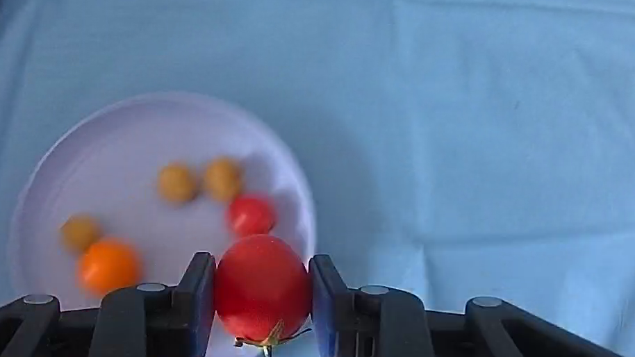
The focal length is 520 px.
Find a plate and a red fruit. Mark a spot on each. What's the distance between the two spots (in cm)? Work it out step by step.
Plate: pixel (99, 170), depth ~ 34.4 cm
Red fruit: pixel (262, 283), depth ~ 13.2 cm
Offset across the image ~ 11.5 cm
Depth offset = 34.4 - 13.2 = 21.2 cm
Straight-line distance = sqrt(offset across the image**2 + depth offset**2) = sqrt(11.5**2 + 21.2**2) = 24.1 cm
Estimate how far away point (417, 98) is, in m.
0.376
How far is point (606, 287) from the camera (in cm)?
29.7
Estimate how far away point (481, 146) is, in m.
0.355
